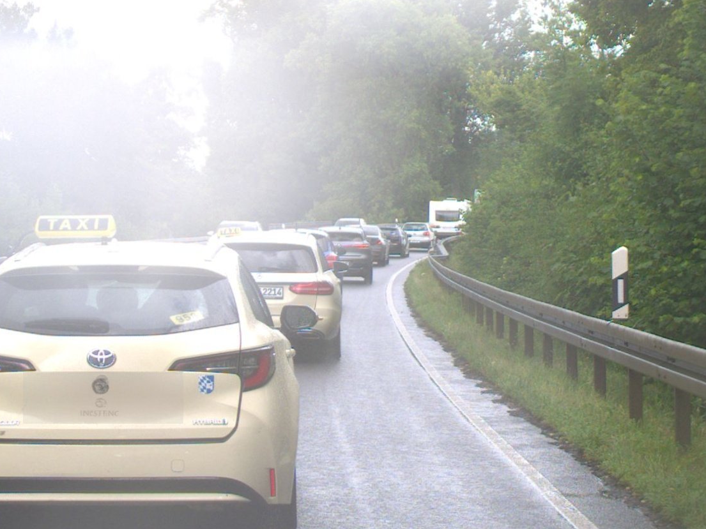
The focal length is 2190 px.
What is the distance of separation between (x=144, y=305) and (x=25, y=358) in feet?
3.22

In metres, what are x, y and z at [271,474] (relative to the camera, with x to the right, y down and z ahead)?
(-0.36, 0.91, 9.52)

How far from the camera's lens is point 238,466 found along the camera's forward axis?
9.47 metres

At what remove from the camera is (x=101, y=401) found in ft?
31.1

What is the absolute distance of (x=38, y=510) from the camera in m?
9.43

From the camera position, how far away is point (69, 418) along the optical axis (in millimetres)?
9493

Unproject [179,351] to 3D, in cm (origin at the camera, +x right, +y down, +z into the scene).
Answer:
(-76, 38, 952)

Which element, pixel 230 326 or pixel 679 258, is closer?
pixel 230 326

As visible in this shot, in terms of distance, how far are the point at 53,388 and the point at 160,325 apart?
66 centimetres

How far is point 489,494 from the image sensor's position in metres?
12.5

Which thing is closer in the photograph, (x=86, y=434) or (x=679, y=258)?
(x=86, y=434)

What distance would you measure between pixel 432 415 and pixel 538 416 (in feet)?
2.84

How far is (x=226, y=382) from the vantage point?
31.3 ft

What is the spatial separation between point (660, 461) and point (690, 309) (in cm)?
470

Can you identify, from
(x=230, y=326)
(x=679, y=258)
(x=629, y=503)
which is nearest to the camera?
(x=230, y=326)

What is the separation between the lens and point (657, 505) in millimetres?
12281

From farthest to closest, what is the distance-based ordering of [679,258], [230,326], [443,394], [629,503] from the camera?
[443,394]
[679,258]
[629,503]
[230,326]

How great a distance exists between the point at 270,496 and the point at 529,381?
10.9 meters

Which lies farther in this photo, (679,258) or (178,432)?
(679,258)

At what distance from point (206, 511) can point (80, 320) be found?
1.84m

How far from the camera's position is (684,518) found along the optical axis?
443 inches

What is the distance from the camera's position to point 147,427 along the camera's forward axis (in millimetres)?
9511

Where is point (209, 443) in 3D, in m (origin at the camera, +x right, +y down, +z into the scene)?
(-0.62, 0.77, 9.46)
